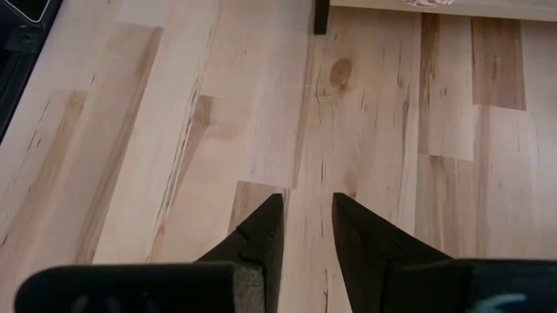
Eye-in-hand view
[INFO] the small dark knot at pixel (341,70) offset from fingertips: Right by 3.7 cm / up by 4.1 cm / forward by 14.9 cm
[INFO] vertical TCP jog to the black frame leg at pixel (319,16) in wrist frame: Up by 8.4 cm
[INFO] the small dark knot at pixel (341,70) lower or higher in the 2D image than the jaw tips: Higher
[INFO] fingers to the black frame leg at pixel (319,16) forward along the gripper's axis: 16.9 cm
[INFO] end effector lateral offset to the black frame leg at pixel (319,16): Right by 2.0 cm
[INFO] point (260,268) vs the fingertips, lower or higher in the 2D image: Lower
